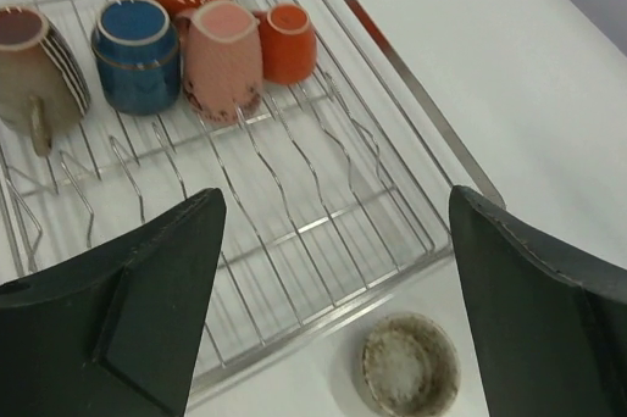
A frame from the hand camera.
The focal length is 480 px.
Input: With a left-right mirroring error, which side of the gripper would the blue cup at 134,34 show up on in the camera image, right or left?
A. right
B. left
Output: A.
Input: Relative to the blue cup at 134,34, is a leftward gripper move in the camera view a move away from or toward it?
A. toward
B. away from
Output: A.
